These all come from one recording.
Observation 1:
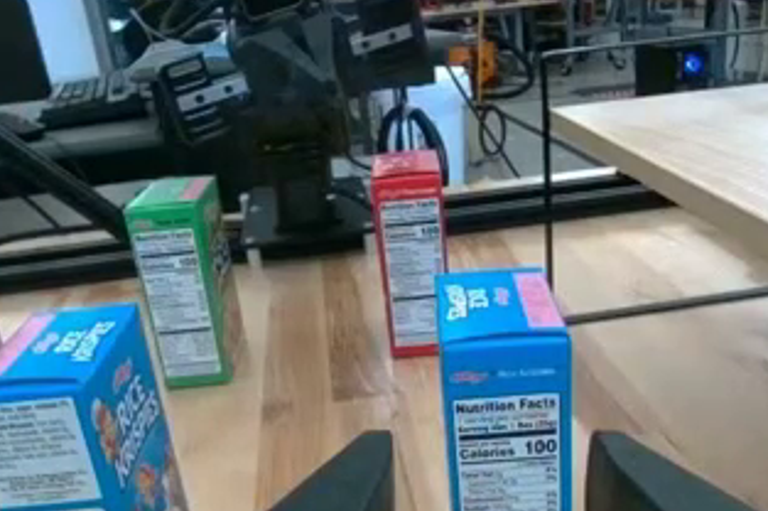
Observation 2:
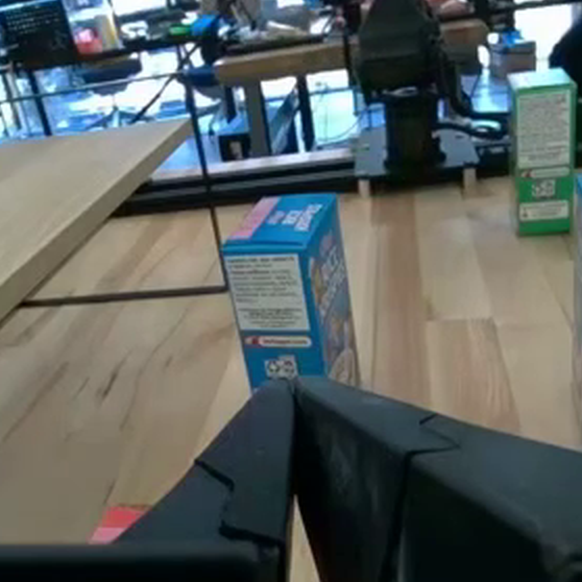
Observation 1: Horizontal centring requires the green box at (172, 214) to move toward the right.
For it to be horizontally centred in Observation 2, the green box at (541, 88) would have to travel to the left.
